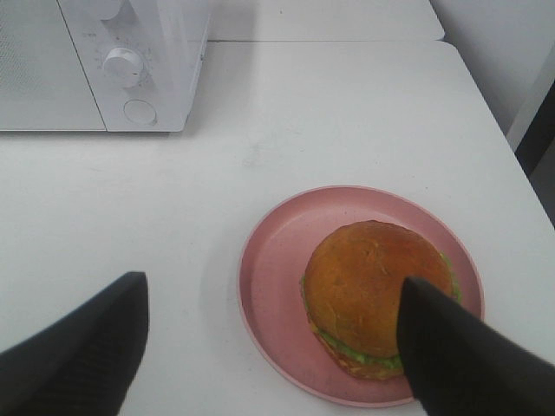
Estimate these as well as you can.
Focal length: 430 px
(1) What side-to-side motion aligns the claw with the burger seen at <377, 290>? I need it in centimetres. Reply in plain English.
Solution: To be in line with the burger seen at <377, 290>, the fingertips should slide 6.9 cm right.
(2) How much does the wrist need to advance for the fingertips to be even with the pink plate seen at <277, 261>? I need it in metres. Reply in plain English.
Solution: The remaining forward travel before the fingers are even with the pink plate seen at <277, 261> is 0.255 m.
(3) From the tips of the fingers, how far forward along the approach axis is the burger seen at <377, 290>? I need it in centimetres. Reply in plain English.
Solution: The gripper's remaining advance to be level with the burger seen at <377, 290> is 14.1 cm.
